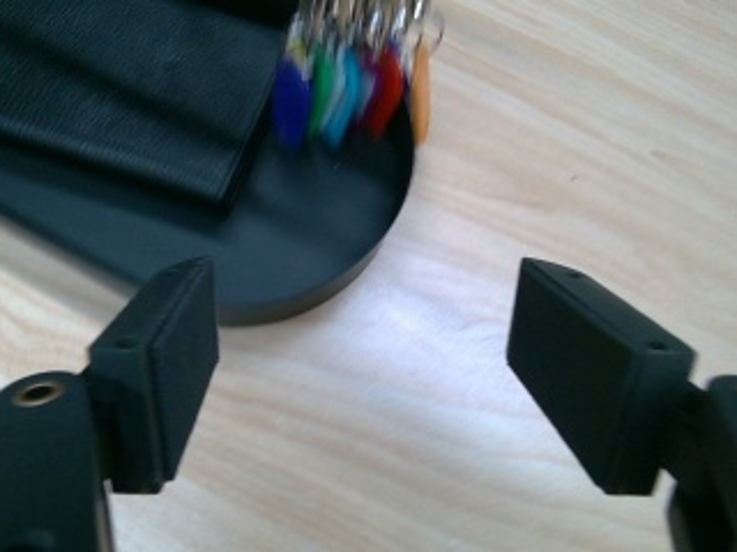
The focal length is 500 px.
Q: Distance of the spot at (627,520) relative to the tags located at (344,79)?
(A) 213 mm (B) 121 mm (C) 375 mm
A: A
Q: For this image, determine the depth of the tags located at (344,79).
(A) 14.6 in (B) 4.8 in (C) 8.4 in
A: C
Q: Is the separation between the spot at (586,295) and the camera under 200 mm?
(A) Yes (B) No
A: A
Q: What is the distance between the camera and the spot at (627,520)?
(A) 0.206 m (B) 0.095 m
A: A
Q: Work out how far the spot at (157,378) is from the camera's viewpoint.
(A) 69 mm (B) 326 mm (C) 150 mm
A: A
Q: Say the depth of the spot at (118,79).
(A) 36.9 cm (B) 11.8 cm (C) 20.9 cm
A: C
